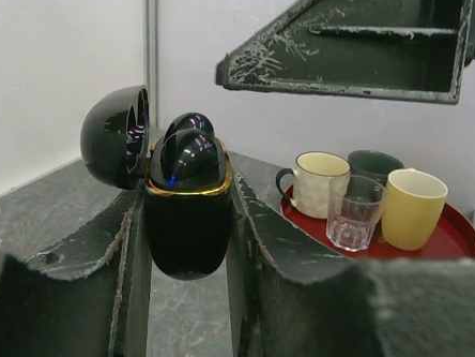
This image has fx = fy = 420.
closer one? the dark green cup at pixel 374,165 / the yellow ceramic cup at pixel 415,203 the yellow ceramic cup
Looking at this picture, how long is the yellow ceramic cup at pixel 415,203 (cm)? 11.8 cm
